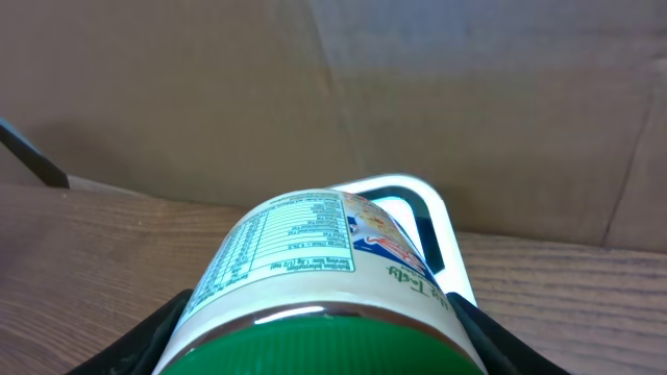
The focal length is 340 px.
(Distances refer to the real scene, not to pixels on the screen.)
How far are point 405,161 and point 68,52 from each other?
31.5 centimetres

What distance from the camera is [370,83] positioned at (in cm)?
18.8

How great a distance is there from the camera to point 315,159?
25.2cm

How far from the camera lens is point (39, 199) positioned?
0.503 m

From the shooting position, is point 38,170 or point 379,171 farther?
point 38,170

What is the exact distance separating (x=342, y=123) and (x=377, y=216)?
5.22 inches

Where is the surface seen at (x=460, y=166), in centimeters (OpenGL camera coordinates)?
(7.7, 1.2, -20.2)

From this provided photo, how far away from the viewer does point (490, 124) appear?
177 mm

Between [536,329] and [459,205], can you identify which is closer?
[536,329]

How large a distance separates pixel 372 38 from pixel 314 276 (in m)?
0.142

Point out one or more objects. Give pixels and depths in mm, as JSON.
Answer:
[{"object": "jar", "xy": [312, 272], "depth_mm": 64}, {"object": "white scanner", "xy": [443, 240], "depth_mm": 139}]

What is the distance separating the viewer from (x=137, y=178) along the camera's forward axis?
0.430 meters

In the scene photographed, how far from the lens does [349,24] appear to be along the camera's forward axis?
0.555ft

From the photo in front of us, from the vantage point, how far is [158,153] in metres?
0.358

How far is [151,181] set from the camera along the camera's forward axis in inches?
16.39

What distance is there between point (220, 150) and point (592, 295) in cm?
28.1

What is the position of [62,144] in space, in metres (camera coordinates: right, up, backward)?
(-0.371, 0.057, -0.463)

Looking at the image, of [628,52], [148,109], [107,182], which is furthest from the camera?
[107,182]
